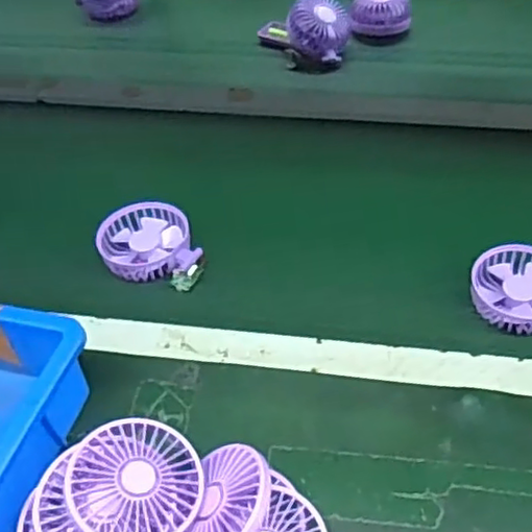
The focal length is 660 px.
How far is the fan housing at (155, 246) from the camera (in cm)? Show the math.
Endpoints: (97, 250), (203, 250)
True size ≈ 10.7 cm
Apparent size = 203 - 97 = 106 px
Distance from the camera = focal length × true size / apparent size = 660 × 10.7 / 106 = 66.6 cm
